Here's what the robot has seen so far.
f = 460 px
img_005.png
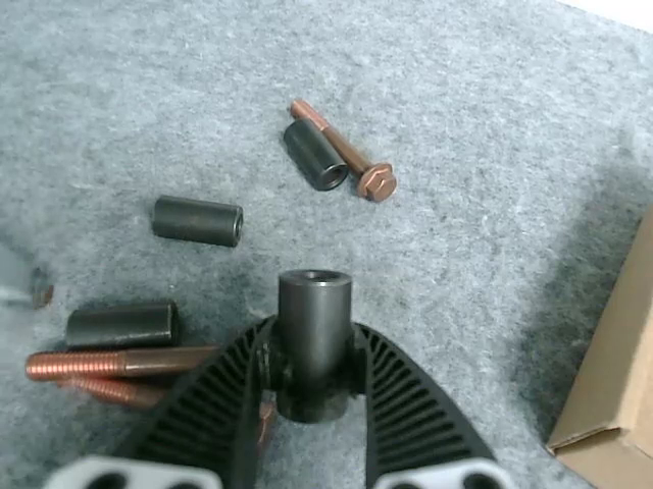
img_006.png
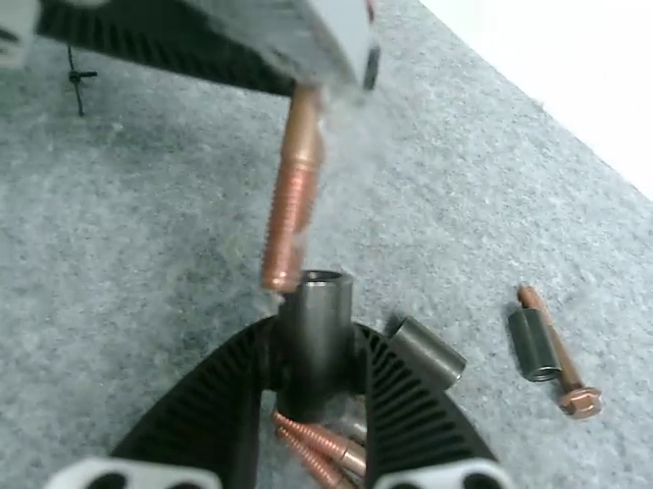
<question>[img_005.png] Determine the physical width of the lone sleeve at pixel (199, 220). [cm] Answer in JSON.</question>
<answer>{"result_cm": 1.7}</answer>
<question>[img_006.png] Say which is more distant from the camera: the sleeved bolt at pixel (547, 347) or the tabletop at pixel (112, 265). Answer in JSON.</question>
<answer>{"result": "sleeved bolt"}</answer>
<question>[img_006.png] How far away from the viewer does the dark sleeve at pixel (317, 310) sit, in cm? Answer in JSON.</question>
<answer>{"result_cm": 11.2}</answer>
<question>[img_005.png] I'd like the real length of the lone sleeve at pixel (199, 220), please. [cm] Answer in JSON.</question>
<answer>{"result_cm": 3.5}</answer>
